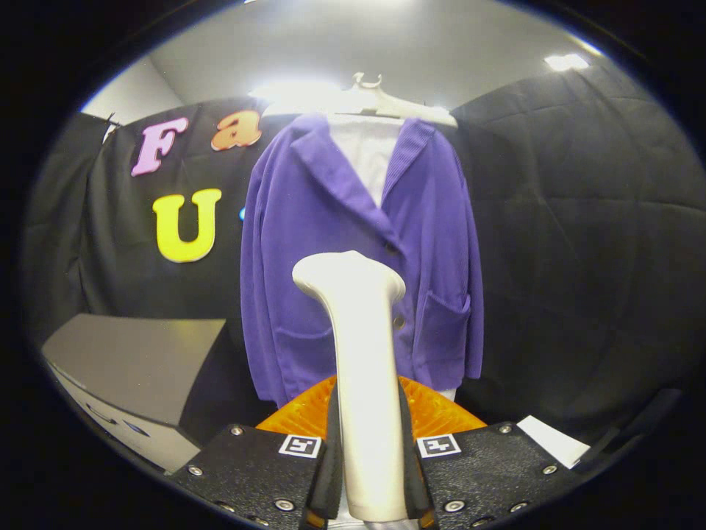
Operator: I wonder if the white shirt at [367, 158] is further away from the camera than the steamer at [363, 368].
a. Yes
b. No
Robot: a
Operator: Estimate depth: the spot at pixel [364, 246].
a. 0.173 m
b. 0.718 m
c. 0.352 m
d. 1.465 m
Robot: c
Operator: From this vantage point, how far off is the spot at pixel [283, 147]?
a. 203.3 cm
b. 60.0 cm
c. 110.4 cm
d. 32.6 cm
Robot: d
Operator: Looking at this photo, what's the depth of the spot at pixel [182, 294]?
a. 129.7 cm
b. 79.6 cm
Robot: b
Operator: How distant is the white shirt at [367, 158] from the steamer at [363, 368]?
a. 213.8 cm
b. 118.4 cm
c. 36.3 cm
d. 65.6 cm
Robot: c
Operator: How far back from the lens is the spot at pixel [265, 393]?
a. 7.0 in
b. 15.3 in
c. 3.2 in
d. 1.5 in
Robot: b
